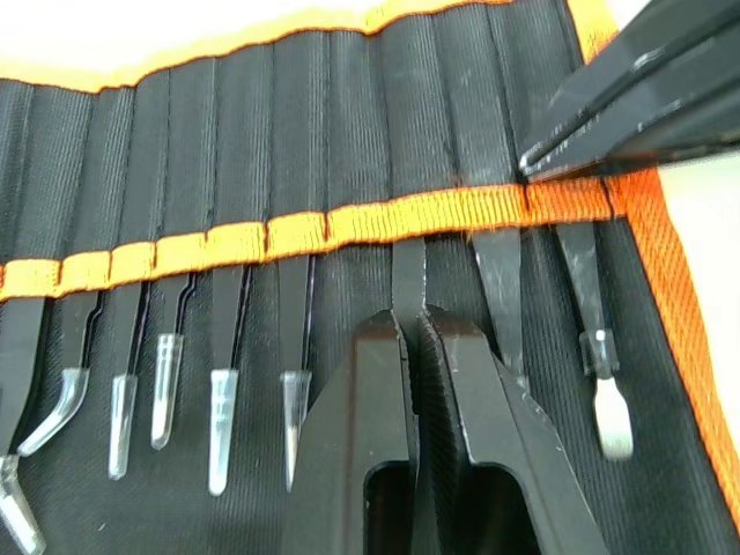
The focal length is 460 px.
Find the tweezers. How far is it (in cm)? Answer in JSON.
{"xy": [656, 98], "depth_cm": 8.1}
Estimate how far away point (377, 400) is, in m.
0.065
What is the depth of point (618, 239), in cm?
10.2
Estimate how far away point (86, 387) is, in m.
0.117
